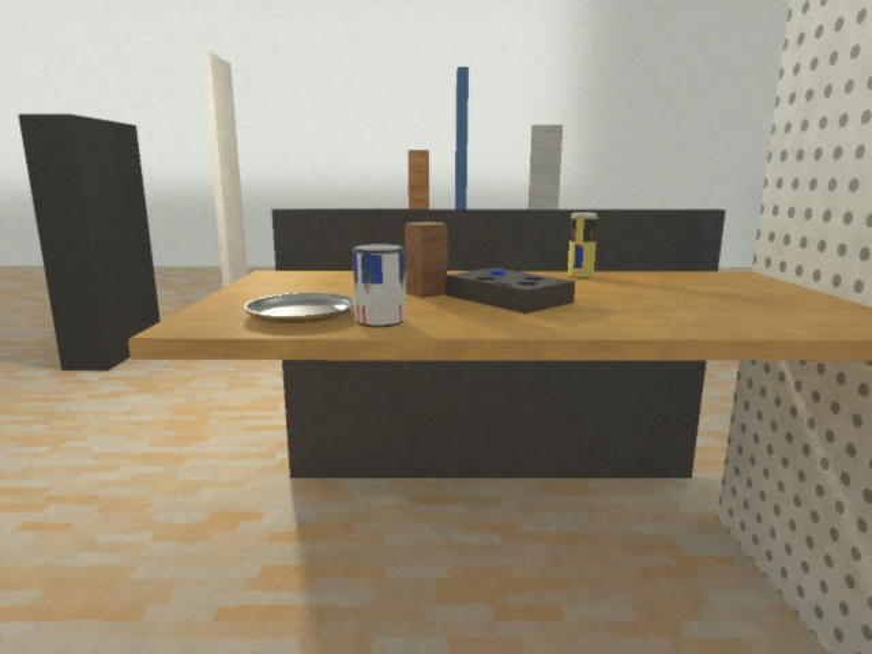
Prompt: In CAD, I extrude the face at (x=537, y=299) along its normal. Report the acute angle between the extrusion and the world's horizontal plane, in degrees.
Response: About 0 deg

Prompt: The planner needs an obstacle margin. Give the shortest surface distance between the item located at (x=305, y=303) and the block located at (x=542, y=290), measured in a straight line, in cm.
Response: About 18.8 centimeters

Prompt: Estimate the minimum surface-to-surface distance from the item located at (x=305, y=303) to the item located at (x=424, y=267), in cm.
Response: About 13.9 centimeters

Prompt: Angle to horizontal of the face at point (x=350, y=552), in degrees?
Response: About 0 deg

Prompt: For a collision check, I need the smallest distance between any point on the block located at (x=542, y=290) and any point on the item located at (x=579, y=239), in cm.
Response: About 19.7 centimeters

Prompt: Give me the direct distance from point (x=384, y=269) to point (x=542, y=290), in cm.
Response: About 27.2 centimeters

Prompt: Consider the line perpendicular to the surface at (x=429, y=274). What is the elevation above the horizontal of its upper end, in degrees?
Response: About 0 deg

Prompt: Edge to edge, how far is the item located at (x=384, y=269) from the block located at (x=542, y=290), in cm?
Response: About 16.5 centimeters

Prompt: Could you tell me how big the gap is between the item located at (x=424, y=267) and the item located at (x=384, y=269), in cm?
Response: About 14.3 centimeters

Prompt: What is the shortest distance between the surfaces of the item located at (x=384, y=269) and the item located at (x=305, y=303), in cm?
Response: About 1.4 centimeters

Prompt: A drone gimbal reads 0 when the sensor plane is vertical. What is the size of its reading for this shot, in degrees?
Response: About 15 deg

